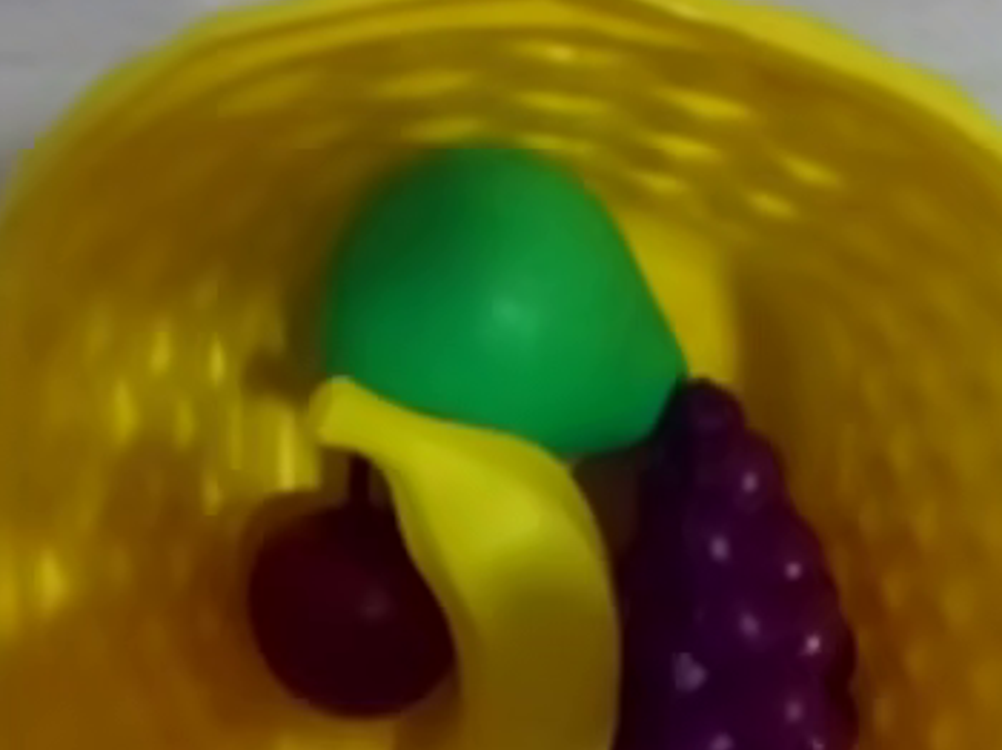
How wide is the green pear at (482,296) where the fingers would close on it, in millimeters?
77 millimetres.
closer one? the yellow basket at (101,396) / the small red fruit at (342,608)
The yellow basket.
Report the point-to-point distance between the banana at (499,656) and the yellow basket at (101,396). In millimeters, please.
97 millimetres.
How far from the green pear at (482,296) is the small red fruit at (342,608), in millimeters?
74 millimetres.
